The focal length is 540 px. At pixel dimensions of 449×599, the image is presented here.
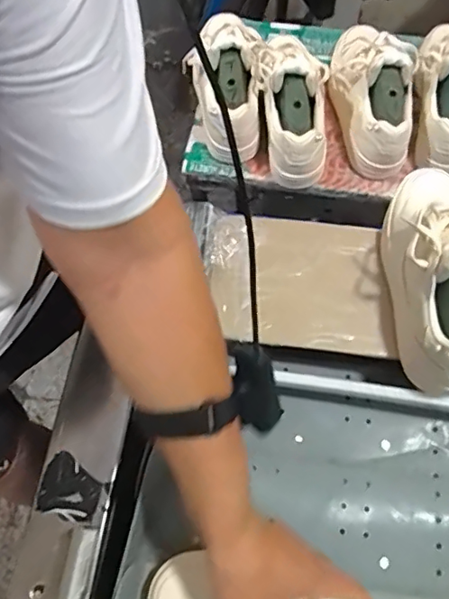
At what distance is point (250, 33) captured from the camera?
30.97 inches

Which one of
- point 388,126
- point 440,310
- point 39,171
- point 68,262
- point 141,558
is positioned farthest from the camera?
point 388,126

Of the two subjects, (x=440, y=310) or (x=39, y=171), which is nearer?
(x=39, y=171)

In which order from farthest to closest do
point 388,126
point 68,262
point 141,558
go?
point 388,126
point 141,558
point 68,262

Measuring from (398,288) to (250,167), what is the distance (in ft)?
1.030

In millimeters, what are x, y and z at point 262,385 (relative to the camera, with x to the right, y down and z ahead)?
(32, 70, 439)

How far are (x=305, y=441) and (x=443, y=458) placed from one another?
15.5 centimetres

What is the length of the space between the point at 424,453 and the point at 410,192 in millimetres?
300

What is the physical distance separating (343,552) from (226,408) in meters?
0.269

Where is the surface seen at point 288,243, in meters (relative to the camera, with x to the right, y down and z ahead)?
(0.079, -0.069, 0.648)

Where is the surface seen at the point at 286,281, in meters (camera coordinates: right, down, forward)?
(0.074, -0.021, 0.635)

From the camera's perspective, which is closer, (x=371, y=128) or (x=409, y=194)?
(x=409, y=194)

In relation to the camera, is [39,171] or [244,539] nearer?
[39,171]

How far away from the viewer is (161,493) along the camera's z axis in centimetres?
59.7

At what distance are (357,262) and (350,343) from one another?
103 millimetres

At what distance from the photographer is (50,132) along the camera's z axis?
28.0 centimetres

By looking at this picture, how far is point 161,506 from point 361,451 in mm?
229

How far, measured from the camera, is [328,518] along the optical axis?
58.5 centimetres

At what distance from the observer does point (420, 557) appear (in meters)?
0.561

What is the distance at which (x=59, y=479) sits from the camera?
21.91 inches

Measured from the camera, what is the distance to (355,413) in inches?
24.64

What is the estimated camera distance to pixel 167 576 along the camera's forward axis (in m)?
0.521

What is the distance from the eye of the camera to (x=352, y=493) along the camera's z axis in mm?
591
